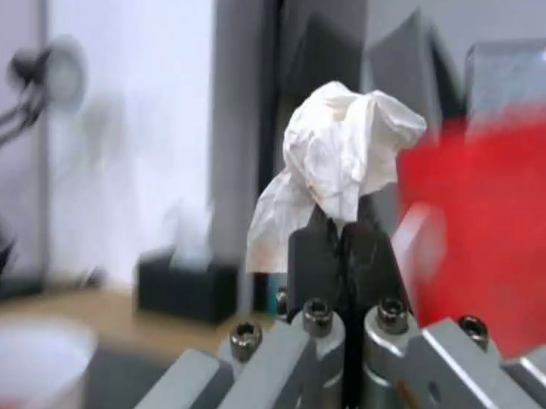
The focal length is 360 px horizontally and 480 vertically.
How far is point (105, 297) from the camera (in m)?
0.900
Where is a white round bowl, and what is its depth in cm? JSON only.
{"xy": [29, 363], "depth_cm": 44.4}
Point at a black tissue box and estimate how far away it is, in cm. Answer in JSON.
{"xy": [189, 293], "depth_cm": 75.8}
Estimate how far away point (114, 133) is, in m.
0.952
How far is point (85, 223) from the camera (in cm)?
99.8
